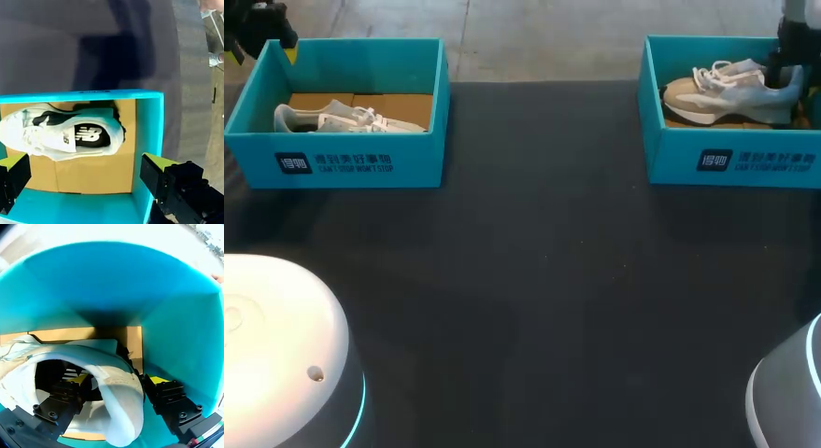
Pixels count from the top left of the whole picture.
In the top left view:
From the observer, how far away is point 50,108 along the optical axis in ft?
1.050

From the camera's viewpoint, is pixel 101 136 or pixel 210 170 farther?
pixel 210 170

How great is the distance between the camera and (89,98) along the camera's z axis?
0.221 metres

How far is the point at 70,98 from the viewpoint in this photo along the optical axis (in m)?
0.216

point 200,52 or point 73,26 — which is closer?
point 73,26

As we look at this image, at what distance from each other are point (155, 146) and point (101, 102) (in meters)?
0.167

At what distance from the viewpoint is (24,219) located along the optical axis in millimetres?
266

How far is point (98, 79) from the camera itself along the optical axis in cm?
35.3

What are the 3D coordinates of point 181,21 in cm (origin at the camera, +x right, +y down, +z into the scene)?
(20.6, -24.2, 35.2)

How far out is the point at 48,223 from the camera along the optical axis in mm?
275

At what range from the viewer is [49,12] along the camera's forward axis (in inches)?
12.22

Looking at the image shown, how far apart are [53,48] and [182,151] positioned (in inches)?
17.53

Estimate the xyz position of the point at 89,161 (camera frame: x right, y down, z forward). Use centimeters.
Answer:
(-5.3, 12.6, 38.1)

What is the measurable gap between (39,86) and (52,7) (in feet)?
0.693

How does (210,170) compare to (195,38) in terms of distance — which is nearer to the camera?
(195,38)

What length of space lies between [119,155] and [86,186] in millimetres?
128

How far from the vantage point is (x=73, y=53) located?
336 millimetres
